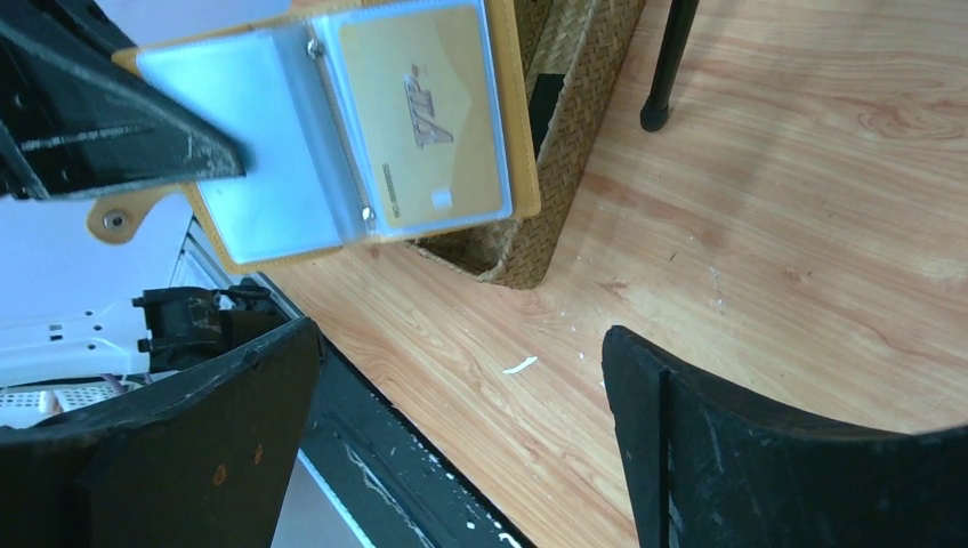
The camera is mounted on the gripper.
### With the gripper held still, would the tan credit card need to move right to line up with it?
Yes.

### Is the claw hovering to the left of the card holder at (347, 94)?
No.

